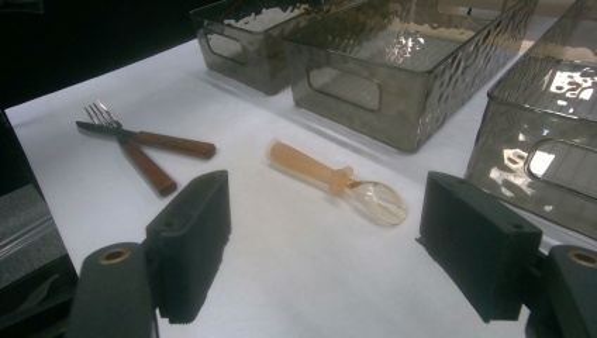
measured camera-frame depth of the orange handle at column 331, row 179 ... 9.6 inches
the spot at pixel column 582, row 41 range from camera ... 13.1 inches
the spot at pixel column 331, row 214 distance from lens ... 9.0 inches
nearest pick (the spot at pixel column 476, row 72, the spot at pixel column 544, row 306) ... the spot at pixel column 544, row 306
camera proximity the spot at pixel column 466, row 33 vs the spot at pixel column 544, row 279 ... the spot at pixel column 544, row 279
